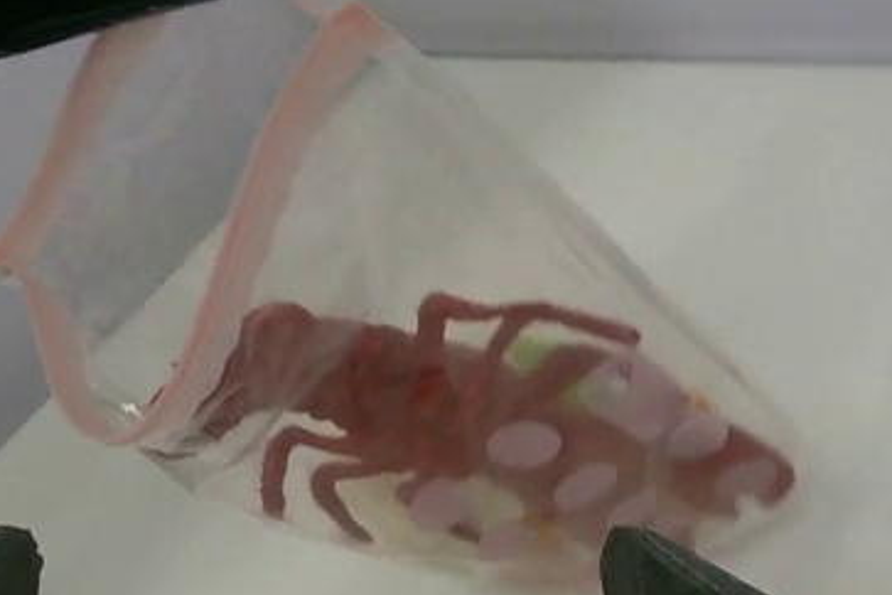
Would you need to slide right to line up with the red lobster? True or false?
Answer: True.
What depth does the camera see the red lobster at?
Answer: The depth is 37.2 cm.
